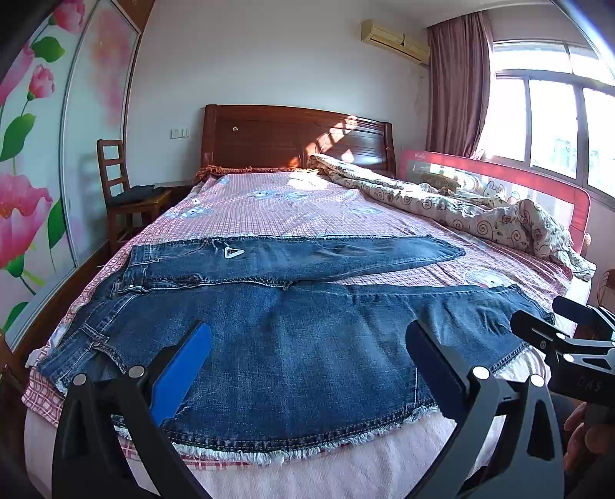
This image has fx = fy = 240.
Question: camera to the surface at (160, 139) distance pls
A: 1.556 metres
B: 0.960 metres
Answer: A: 1.556 metres

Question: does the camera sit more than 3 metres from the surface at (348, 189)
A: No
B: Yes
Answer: A: No

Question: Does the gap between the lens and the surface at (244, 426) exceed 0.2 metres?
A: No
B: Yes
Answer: A: No

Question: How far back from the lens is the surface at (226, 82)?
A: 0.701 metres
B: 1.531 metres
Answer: B: 1.531 metres

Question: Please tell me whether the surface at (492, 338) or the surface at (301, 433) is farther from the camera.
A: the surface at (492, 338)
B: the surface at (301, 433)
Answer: A: the surface at (492, 338)

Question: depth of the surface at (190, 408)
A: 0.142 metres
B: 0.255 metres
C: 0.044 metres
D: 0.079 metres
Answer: A: 0.142 metres

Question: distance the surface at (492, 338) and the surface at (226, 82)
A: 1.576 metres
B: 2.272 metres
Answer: B: 2.272 metres

